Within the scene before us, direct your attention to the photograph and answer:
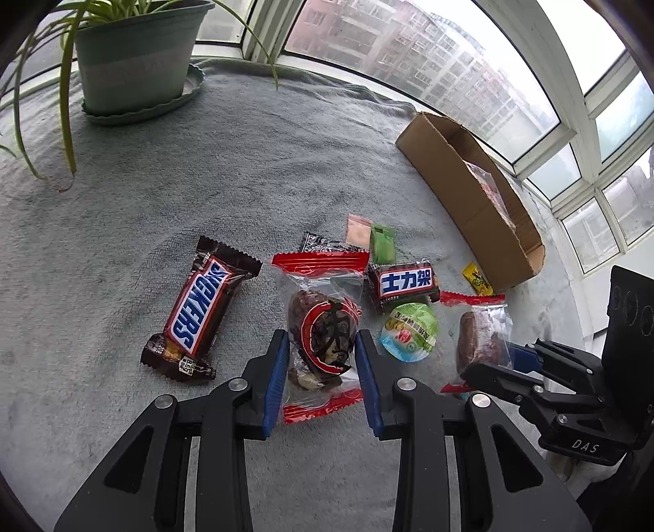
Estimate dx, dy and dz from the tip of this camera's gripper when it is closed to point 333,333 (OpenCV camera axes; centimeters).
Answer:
(0.5, -0.7, -1.9)

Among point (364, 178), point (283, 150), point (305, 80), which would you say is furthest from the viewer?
point (305, 80)

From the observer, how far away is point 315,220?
190 millimetres

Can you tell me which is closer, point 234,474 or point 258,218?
point 234,474

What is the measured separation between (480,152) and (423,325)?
36.9cm

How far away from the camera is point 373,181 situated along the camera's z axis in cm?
24.8

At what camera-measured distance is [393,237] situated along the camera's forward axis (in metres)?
0.22

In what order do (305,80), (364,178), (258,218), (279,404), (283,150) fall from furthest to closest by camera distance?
(305,80), (364,178), (283,150), (258,218), (279,404)

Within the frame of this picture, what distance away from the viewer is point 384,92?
0.38 metres

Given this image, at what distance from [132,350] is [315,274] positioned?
11.2 cm

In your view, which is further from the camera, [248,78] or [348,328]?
[248,78]

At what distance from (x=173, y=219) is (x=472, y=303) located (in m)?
0.22

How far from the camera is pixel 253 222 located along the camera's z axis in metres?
0.17

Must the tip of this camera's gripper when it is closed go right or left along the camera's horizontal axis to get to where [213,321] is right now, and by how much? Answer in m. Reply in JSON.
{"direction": "left", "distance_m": 0.055}

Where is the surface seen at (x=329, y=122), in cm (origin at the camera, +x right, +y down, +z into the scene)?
(0.9, -18.4, 27.0)

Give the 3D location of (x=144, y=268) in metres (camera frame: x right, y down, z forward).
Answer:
(-0.108, -0.002, 0.125)

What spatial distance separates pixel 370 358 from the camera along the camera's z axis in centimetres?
9.3

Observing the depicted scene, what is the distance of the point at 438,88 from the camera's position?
39.6 cm

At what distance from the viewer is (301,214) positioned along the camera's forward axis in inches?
7.37

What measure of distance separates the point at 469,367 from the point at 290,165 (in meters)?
0.21

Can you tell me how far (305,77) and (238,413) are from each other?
1.374 ft

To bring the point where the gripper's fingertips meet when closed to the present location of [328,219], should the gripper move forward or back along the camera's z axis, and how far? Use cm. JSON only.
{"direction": "forward", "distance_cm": 7.0}

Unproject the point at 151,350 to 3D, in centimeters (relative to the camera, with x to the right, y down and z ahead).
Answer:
(-8.9, 4.0, 10.4)

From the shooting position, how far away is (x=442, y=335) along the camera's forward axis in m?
0.20

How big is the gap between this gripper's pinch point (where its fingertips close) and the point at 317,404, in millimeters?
36

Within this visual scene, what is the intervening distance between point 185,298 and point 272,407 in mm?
76

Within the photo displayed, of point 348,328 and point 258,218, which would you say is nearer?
point 348,328
